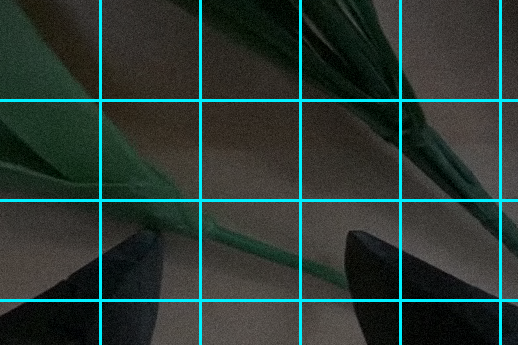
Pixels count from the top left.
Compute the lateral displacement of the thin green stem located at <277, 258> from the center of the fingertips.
0.2 inches to the right
